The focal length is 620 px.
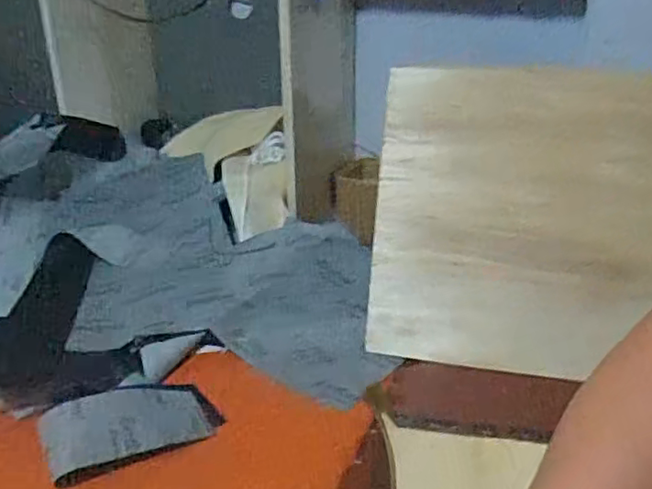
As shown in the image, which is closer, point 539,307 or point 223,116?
point 539,307

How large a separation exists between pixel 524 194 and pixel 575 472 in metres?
0.56

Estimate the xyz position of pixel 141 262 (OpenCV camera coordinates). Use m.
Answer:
(-0.305, 0.029, 1.032)

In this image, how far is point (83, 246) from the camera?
106.1 centimetres

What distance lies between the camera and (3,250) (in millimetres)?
1039

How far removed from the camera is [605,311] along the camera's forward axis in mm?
852

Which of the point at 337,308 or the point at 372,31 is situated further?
the point at 372,31

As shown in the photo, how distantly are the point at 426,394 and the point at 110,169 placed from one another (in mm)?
795

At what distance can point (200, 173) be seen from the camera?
120.5 centimetres

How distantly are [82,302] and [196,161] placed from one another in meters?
0.42

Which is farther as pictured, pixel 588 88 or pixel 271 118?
pixel 271 118

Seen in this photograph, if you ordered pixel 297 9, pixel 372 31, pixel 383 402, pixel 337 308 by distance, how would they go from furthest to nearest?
pixel 372 31 > pixel 297 9 > pixel 337 308 > pixel 383 402

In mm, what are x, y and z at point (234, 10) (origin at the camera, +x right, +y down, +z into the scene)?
(-164, -420, 1090)

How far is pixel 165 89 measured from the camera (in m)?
1.27

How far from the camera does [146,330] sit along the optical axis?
913mm

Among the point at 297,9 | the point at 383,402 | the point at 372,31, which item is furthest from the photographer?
the point at 372,31

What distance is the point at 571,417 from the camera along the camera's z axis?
1.241 feet

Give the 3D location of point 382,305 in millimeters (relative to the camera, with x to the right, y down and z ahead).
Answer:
(82, 88, 895)

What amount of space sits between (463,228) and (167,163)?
0.67 m

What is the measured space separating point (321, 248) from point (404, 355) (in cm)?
25.0

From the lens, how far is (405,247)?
895 mm

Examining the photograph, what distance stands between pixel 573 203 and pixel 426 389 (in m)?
0.33

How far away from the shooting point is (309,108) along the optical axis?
141.5 cm
